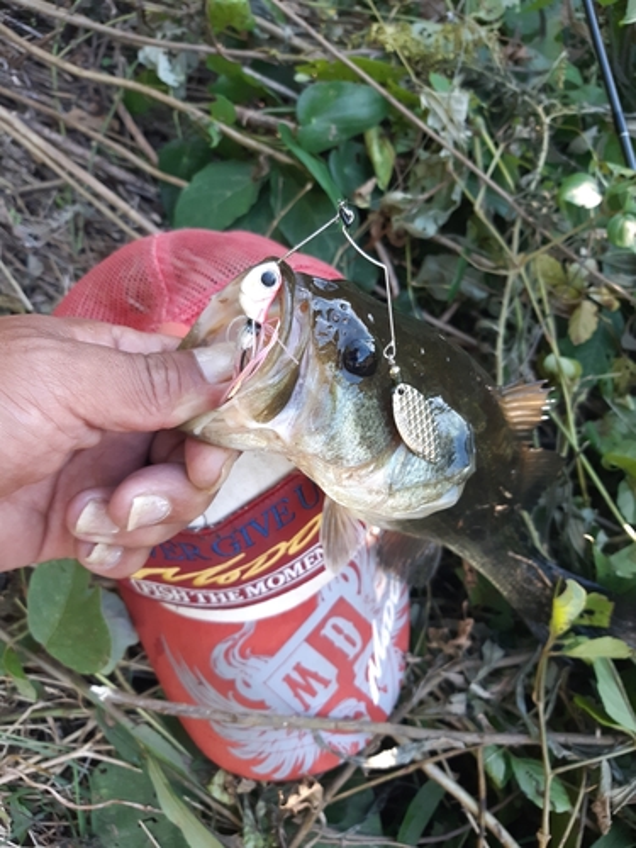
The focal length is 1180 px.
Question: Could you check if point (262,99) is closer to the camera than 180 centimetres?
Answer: Yes.

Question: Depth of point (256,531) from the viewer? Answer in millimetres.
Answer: 667 millimetres or so.

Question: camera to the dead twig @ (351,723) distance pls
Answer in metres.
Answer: Estimated at 0.742 metres.

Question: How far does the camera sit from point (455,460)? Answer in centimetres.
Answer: Around 62.0 centimetres.

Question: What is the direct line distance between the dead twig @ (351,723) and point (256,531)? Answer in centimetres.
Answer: approx 15.9 centimetres

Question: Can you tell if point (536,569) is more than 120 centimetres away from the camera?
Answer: No.

